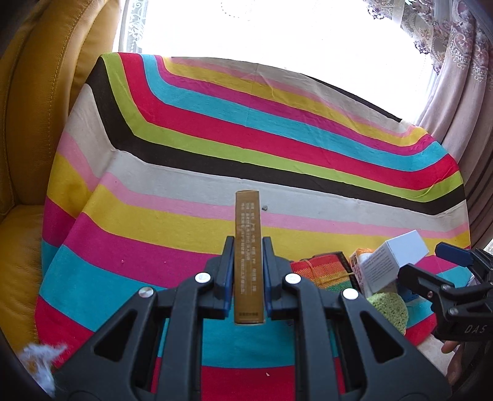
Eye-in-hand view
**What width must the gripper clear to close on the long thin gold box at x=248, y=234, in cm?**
~1.4 centimeters.

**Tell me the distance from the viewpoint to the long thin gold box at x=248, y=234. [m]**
~0.101 meters.

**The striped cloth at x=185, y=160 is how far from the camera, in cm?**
~27.4 centimeters.

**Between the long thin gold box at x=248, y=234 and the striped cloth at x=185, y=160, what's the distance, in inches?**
~8.3 inches.

